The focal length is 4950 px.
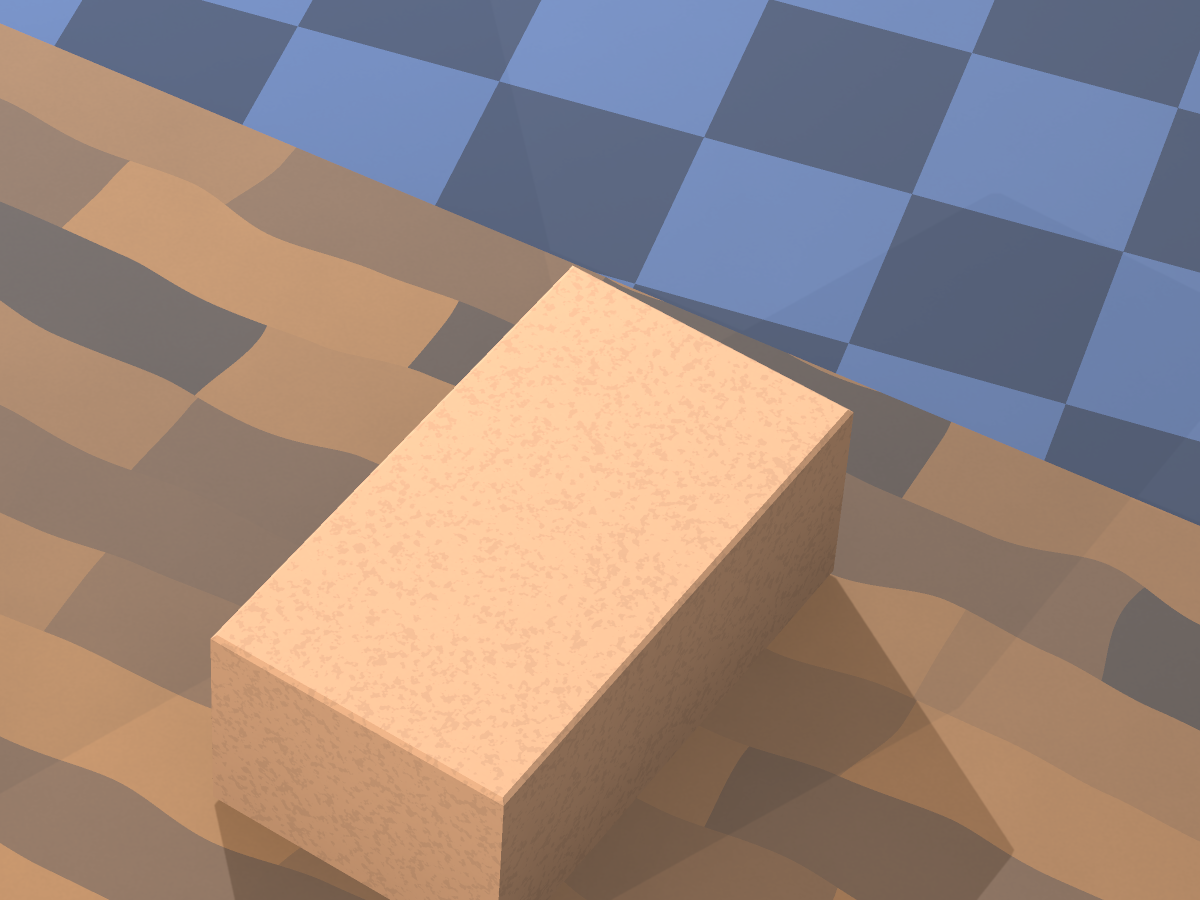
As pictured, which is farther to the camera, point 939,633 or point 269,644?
point 939,633

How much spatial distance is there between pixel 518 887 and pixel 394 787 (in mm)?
28

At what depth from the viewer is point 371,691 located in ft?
2.656

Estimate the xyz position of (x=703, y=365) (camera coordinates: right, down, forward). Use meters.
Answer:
(0.018, -0.015, 0.862)

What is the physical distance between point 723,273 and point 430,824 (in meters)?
0.166

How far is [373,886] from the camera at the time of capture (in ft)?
2.741

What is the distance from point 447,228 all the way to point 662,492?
0.119m

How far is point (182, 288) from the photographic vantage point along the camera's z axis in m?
0.928

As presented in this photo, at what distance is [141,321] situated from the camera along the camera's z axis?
3.026ft

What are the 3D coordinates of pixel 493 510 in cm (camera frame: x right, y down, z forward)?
(-1.8, 1.0, 83.7)

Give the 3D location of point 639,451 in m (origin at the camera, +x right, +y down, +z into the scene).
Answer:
(0.007, 0.000, 0.848)

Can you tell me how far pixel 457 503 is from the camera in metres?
0.838

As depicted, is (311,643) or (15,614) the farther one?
(15,614)

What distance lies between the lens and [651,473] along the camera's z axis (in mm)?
844

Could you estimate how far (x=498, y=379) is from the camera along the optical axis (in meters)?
0.857

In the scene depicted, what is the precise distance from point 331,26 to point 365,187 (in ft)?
0.150

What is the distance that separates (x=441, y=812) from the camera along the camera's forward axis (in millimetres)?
808

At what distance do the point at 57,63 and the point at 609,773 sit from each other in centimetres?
21.5

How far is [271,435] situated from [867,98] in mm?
147

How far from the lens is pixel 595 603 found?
0.824m
